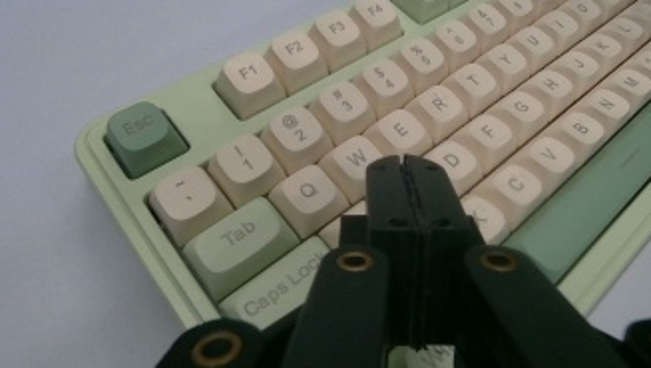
the keyboard at (492, 88) observed depth (centimeters): 15.3
camera range to the point at (315, 341) (centimeters): 5.6
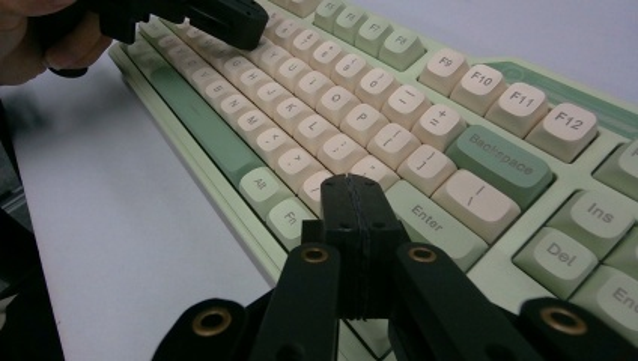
the Alt key at (259, 187) observed depth (centimeters): 14.6
camera range to the Enter key at (429, 218) (centimeters): 12.2
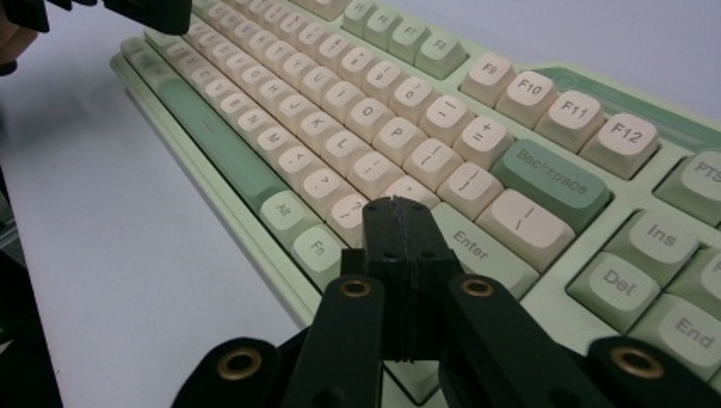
the point at (579, 67) observed depth (centimeters): 15.6
camera range to the keyboard at (374, 111) (centimeters): 16.3
